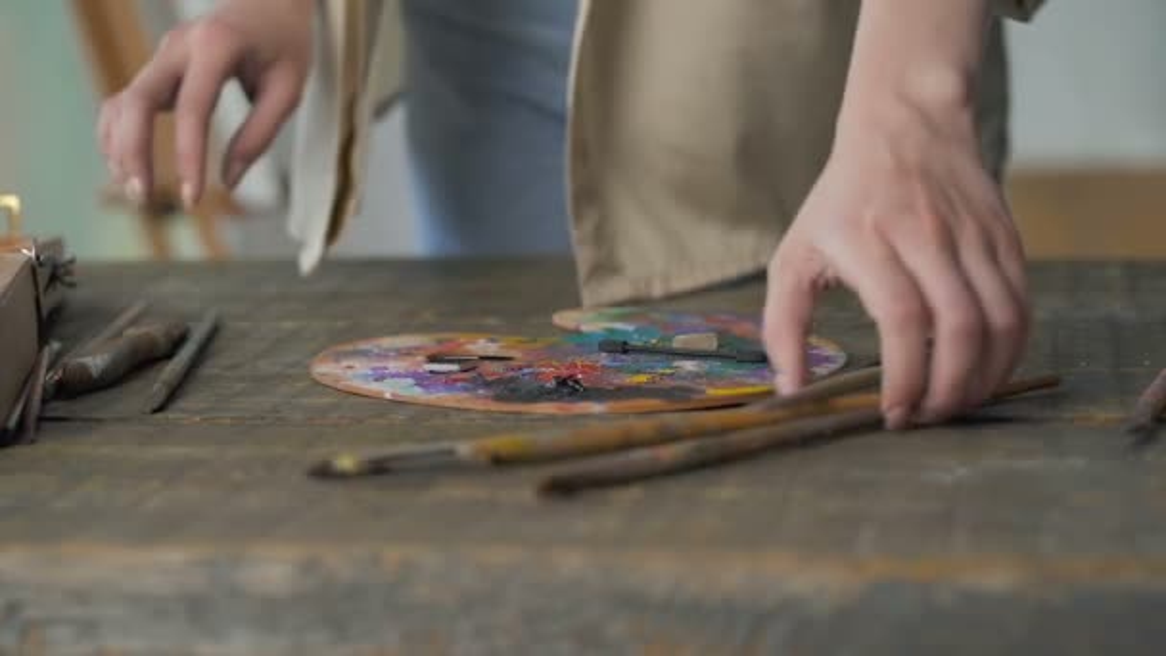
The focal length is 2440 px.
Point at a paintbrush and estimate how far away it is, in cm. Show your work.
Position in the image: (612, 432)
Opposite edges: (313, 474), (877, 398)
Size in the image = √((877 - 313)² + (474 - 398)²) = 569 px
Physical size ≈ 23.2 cm
Distance from the camera = focal length · physical size / size in the image = 2440 · 23.2 / 569 = 99.5 cm
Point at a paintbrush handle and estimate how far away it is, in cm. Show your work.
Position in the image: (733, 445)
Opposite edges: (537, 488), (1059, 380)
Size in the image = √((1059 - 537)² + (488 - 380)²) = 533 px
Physical size ≈ 21.4 cm
Distance from the camera = focal length · physical size / size in the image = 2440 · 21.4 / 533 = 98.0 cm
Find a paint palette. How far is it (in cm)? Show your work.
Position in the image: (559, 371)
Opposite edges: (313, 371), (842, 363)
Size in the image = √((842 - 313)² + (371 - 363)²) = 529 px
Physical size ≈ 25.0 cm
Distance from the camera = focal length · physical size / size in the image = 2440 · 25.0 / 529 = 115.3 cm
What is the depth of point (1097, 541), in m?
0.89
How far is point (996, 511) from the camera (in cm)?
92.0
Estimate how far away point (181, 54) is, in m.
1.42
